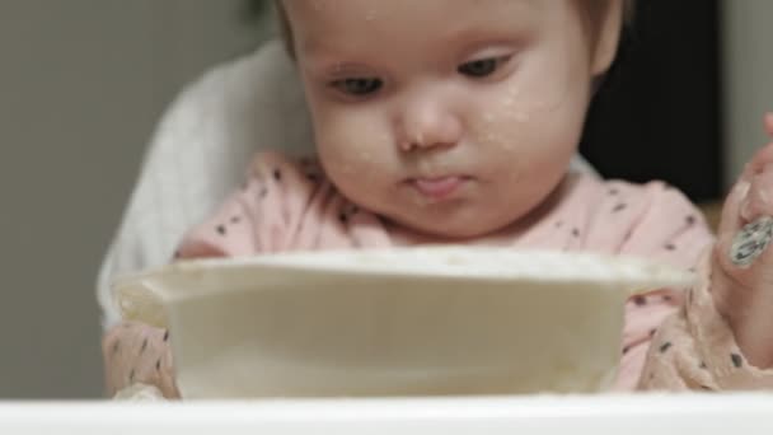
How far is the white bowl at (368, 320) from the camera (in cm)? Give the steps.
Edge pixels: (117, 284), (688, 284)
Real size ≈ 17.4 cm
Size in pixels = 688 - 117 = 571 px
Focal length ≈ 2150 px
Distance from the camera = focal length × real size / size in pixels = 2150 × 17.4 / 571 = 65.5 cm
